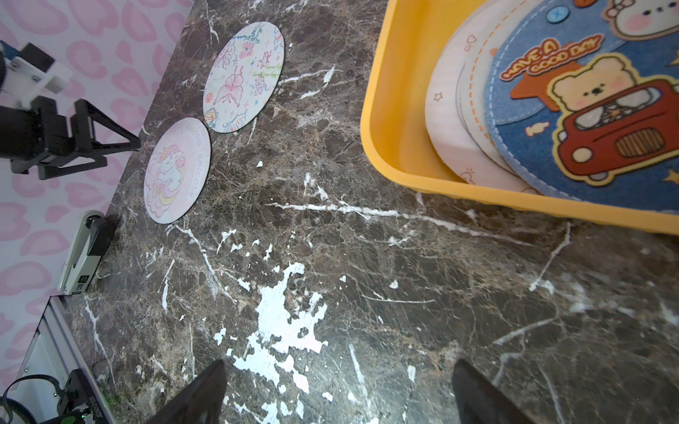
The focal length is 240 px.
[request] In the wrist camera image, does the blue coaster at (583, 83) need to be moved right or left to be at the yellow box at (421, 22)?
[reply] left
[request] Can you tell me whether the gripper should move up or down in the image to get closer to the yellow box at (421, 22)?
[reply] up
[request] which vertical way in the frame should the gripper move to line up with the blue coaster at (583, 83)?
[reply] up
